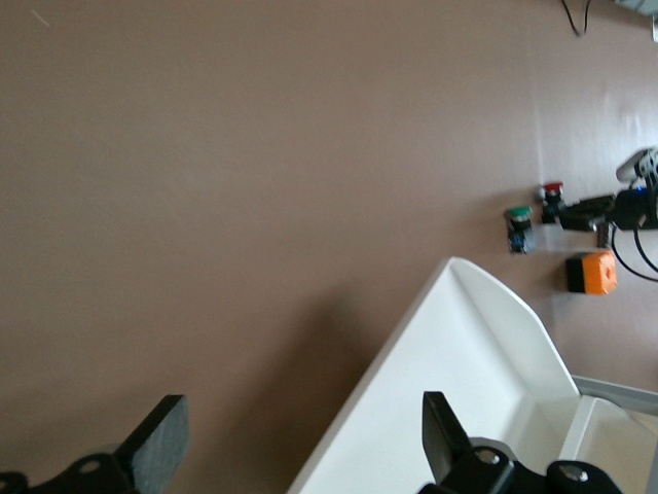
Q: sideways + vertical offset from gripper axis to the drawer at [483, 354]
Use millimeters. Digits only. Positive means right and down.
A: [159, 59]
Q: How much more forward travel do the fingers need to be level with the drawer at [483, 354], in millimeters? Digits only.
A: 222
